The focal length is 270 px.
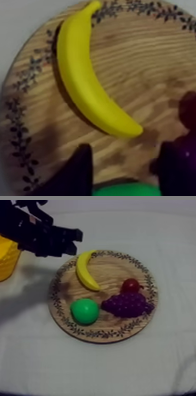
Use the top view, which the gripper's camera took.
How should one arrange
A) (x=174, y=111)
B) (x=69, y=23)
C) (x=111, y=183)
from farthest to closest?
(x=174, y=111), (x=111, y=183), (x=69, y=23)

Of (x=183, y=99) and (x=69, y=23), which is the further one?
(x=183, y=99)

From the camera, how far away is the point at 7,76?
27.6cm

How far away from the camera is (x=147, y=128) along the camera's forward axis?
31.6 cm

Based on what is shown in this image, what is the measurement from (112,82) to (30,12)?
0.128m

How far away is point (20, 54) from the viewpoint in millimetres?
272

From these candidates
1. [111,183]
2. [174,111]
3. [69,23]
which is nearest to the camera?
[69,23]

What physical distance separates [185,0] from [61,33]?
0.658ft

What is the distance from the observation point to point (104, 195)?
0.269 meters

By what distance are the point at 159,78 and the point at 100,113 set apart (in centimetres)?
10.5

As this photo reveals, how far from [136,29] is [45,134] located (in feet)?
0.540

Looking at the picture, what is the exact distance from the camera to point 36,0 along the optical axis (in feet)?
0.974

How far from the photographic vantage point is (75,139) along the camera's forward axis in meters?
0.292

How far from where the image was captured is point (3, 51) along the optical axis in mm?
283

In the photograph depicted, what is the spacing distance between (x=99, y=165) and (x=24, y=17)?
0.626 feet

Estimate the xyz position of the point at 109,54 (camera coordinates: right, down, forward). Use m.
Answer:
(0.013, -0.051, 0.310)

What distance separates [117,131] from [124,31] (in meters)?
0.121

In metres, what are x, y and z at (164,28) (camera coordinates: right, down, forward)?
(0.085, -0.090, 0.327)

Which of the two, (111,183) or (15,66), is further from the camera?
(111,183)

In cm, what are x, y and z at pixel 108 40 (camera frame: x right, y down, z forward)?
(1.2, -6.7, 30.7)

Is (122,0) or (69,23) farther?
(122,0)

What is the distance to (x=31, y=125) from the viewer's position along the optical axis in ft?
0.900

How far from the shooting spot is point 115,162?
0.302 meters
